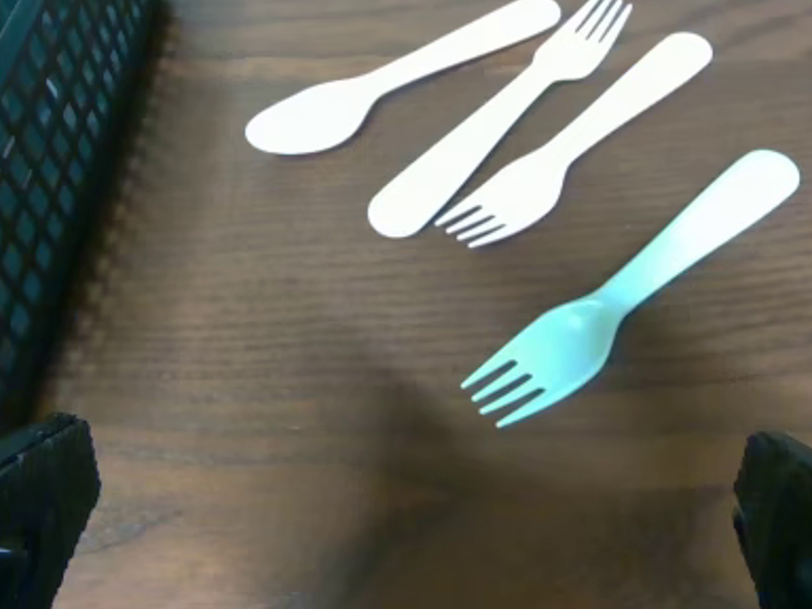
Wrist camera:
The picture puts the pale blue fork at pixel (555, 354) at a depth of 0.22 metres.
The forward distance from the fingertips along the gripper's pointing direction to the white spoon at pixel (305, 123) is 0.21 metres.
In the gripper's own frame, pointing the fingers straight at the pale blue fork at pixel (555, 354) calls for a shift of 0.05 metres right and 0.06 metres down.
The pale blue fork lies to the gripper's right.
